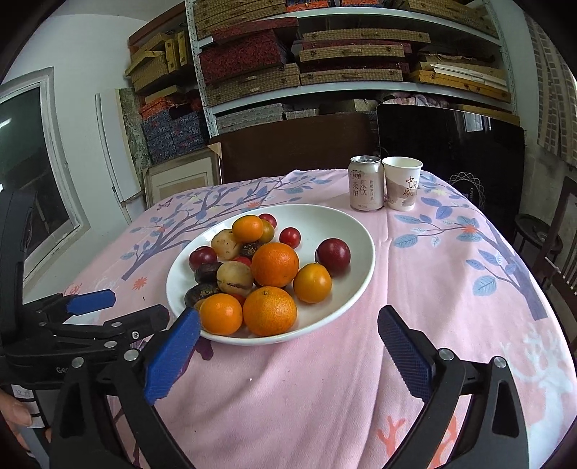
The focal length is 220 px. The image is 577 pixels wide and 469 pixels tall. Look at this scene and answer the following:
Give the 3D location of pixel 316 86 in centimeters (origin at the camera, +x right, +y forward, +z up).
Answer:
(13.1, 90.6, 80.4)

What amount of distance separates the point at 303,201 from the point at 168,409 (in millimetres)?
411

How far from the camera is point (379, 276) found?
0.791ft

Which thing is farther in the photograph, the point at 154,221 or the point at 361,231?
the point at 154,221

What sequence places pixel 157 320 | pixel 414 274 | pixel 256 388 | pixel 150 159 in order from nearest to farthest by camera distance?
1. pixel 157 320
2. pixel 256 388
3. pixel 414 274
4. pixel 150 159

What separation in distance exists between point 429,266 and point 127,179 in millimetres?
1674

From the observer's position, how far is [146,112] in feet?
3.758

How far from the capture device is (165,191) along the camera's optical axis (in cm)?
126.9

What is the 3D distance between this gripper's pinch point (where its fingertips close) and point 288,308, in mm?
52

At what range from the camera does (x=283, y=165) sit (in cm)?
114.6

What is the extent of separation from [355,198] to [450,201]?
0.620 feet

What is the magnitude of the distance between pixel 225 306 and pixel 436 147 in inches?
44.54

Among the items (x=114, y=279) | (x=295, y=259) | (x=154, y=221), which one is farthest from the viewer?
(x=154, y=221)

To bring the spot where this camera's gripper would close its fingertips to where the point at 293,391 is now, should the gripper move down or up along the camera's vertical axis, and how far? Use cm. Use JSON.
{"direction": "down", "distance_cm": 8.1}

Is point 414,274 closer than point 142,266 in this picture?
Yes

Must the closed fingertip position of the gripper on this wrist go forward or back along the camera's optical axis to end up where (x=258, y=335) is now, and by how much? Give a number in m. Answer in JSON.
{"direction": "forward", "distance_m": 0.050}

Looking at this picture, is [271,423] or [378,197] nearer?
[271,423]

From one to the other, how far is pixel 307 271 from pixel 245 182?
483 mm

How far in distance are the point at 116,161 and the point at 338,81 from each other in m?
1.430

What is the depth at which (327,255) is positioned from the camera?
0.759 ft

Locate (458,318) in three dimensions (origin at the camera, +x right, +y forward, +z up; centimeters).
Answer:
(16.3, 16.2, -7.0)

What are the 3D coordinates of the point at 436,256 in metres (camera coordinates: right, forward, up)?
(0.187, 0.240, -0.013)

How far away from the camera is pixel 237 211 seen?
470 millimetres

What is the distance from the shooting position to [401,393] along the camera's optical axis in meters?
0.128

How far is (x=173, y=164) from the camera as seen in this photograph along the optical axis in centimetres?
120.8

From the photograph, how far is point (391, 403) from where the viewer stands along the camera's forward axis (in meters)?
0.124

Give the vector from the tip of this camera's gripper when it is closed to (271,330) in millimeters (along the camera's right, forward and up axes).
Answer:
(-16, 43, -33)
